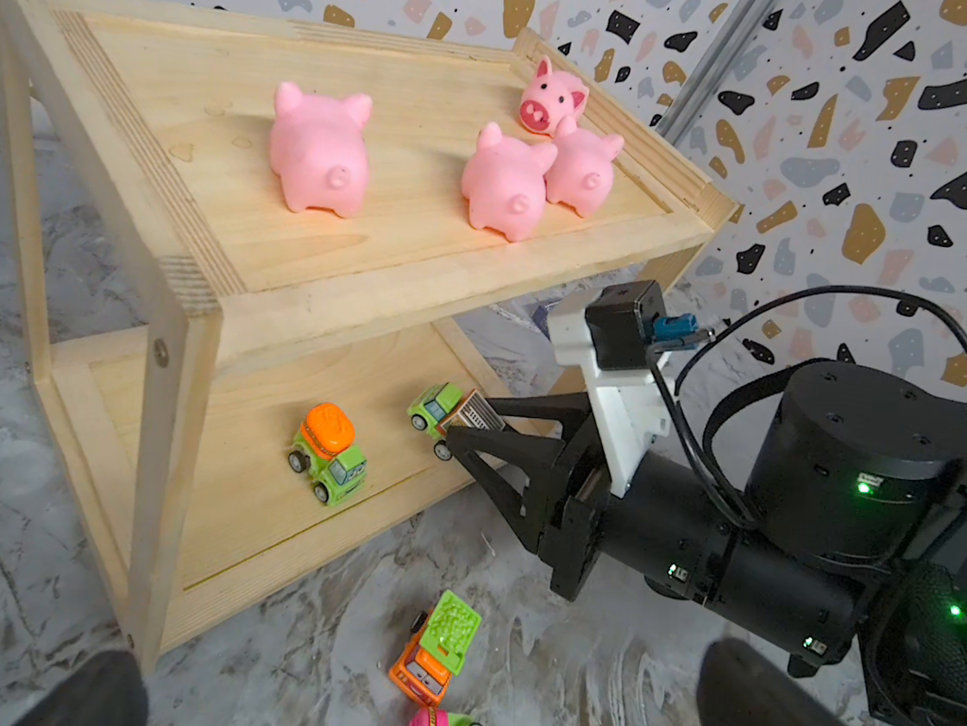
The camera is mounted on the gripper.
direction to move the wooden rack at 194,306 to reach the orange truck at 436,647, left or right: right
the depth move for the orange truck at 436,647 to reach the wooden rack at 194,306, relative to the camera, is closer
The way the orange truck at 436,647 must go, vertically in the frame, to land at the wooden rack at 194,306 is up.
